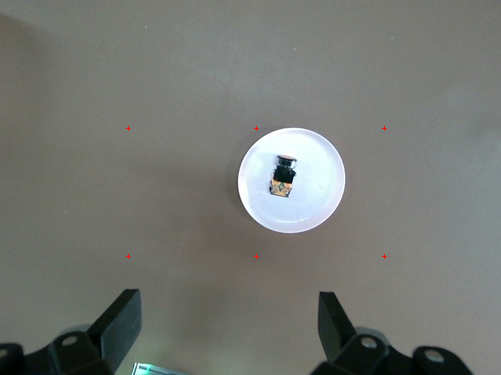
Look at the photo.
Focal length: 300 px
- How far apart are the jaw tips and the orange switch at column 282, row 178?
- Approximately 0.359m.
